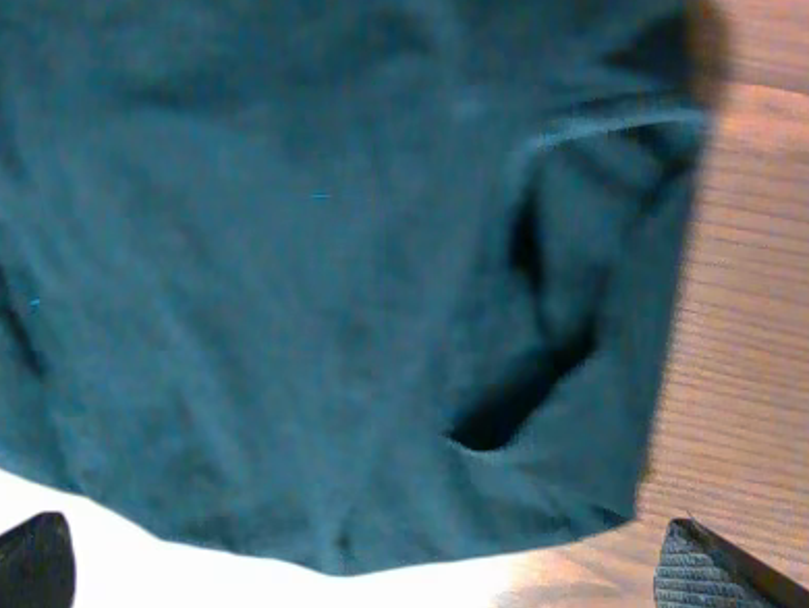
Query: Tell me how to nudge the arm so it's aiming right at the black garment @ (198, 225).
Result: Jog 0.057 m to the left and 0.007 m up.
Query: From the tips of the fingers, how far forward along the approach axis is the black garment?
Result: Something like 0.145 m.
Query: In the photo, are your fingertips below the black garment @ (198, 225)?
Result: Yes.
